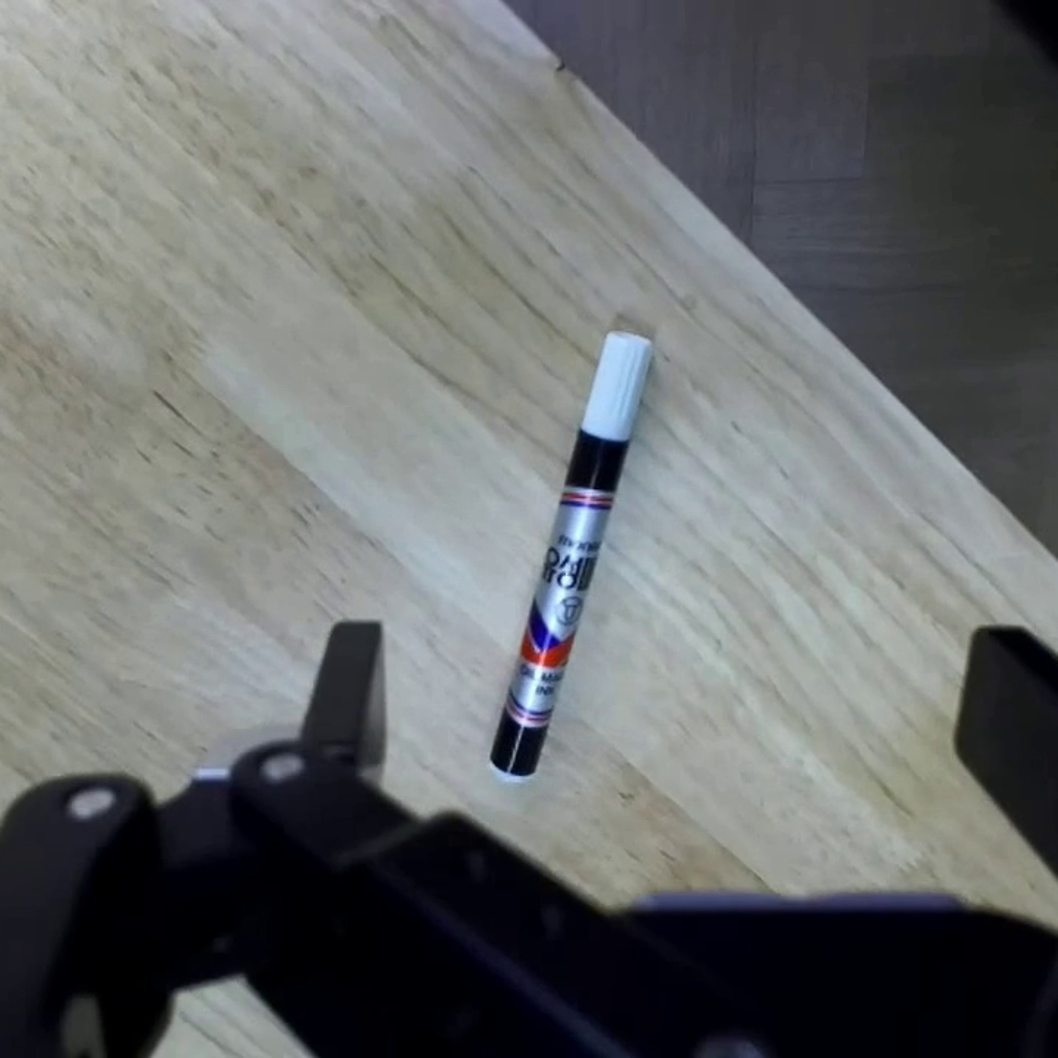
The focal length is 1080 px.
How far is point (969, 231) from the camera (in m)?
0.953
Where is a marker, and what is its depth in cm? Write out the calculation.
Location: (566, 566)
Edge pixels: (507, 778), (633, 333)
Span in the image = sqrt((633 - 507)**2 + (778 - 333)**2) = 462 px
Physical span ~ 14.5 cm
Depth = focal length * physical span / span in the image = 1080 * 14.5 / 462 = 33.9 cm
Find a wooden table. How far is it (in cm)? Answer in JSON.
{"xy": [15, 484], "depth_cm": 34.6}
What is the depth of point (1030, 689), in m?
0.140
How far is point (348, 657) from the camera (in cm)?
14.2
